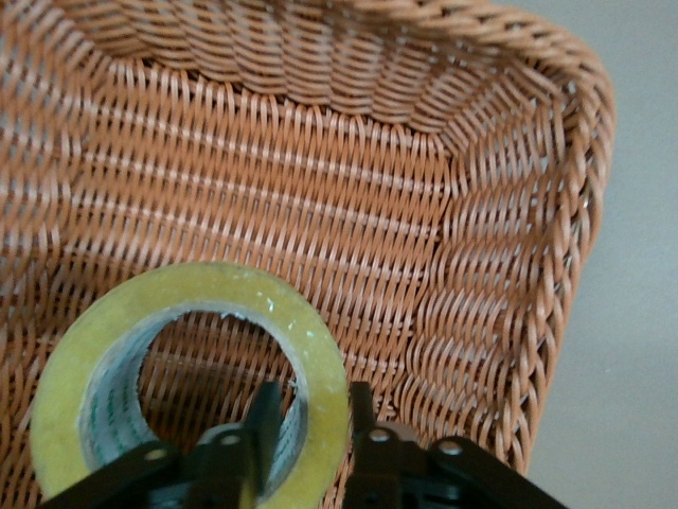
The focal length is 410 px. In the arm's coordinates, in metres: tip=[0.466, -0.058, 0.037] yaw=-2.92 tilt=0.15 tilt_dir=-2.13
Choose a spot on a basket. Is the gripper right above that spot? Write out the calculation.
Basket: pixel (400, 156)
Going straight down, the gripper lands at: (314, 405)
Error right in the picture ≈ 0.046 m
Error up in the picture ≈ 0.108 m
Picture right, in the arm's axes = (cos(yaw), sin(yaw)) = (cos(-2.92), sin(-2.92)) = (-0.976, -0.220)
Picture up, in the arm's axes = (-sin(yaw), cos(yaw)) = (0.220, -0.976)
Move = error right × picture right + error up × picture up = 0.046 × (-0.976, -0.220) + 0.108 × (0.220, -0.976) = (-0.021, -0.116) m
Target = tip + move = (0.466, -0.058) + (-0.021, -0.116) = (0.445, -0.174) m
Length of the move = √((-0.021)² + (-0.116)²) = 0.118 m
Lined up (within 0.02 m)? 0.118 ≥ 0.02, so no
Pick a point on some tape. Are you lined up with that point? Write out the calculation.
Tape: pixel (88, 419)
Going straight down, the gripper lands at: (314, 405)
Error right in the picture ≈ -0.080 m
Error up in the picture ≈ 0.003 m
Picture right, in the arm's axes = (cos(yaw), sin(yaw)) = (cos(-2.92), sin(-2.92)) = (-0.976, -0.220)
Picture up, in the arm's axes = (-sin(yaw), cos(yaw)) = (0.220, -0.976)
Move = error right × picture right + error up × picture up = -0.080 × (-0.976, -0.220) + 0.003 × (0.220, -0.976) = (0.079, 0.015) m
Target = tip + move = (0.466, -0.058) + (0.079, 0.015) = (0.545, -0.043) m
Length of the move = √(0.079² + 0.015²) = 0.080 m
Lined up (within 0.02 m)? 0.080 ≥ 0.02, so no
